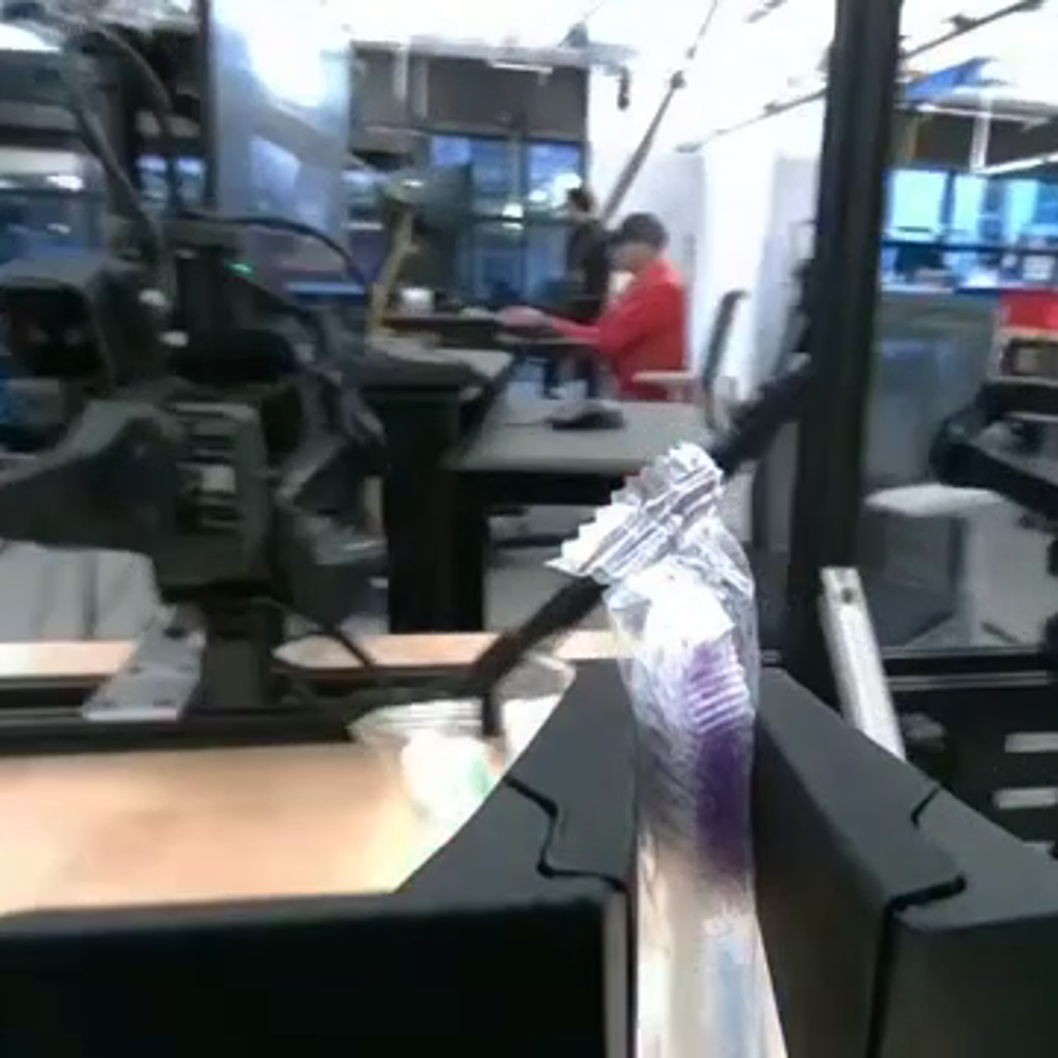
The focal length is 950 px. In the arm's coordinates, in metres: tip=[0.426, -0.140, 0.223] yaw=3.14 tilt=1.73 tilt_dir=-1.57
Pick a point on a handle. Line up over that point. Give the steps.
Handle: pixel (695, 771)
Where the gripper would land: (695, 703)
Error right in the image ~ -0.002 m
Error up in the image ~ -0.015 m
Image right, in the arm's axes = (cos(yaw), sin(yaw)) = (cos(3.14), sin(3.14)) = (-1.000, 0.002)
Image up, in the arm's axes = (-sin(yaw), cos(yaw)) = (-0.002, -1.000)
Move = error right * image right + error up * image up = -0.002 * (-1.000, 0.002) + (-0.015) * (-0.002, -1.000) = (0.002, 0.015) m
Goal = tip + move = (0.426, -0.140) + (0.002, 0.015) = (0.428, -0.125) m
Length of the move = sqrt(0.002**2 + 0.015**2) = 0.015 m
Lined up before the move (within 0.02 m)? 0.015 < 0.02, so yes
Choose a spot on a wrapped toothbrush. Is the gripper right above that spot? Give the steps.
Wrapped toothbrush: pixel (686, 662)
Where the gripper would land: (695, 703)
Error right in the image ~ -0.002 m
Error up in the image ~ -0.005 m (measured parallel to the ground, though from here the point appears above the landing spot)
Image right, in the arm's axes = (cos(yaw), sin(yaw)) = (cos(3.14), sin(3.14)) = (-1.000, 0.002)
Image up, in the arm's axes = (-sin(yaw), cos(yaw)) = (-0.002, -1.000)
Move = error right * image right + error up * image up = -0.002 * (-1.000, 0.002) + (-0.005) * (-0.002, -1.000) = (0.002, 0.005) m
Goal = tip + move = (0.426, -0.140) + (0.002, 0.005) = (0.428, -0.135) m
Length of the move = sqrt(0.002**2 + 0.005**2) = 0.005 m
Lined up (within 0.02 m)? 0.005 < 0.02, so yes
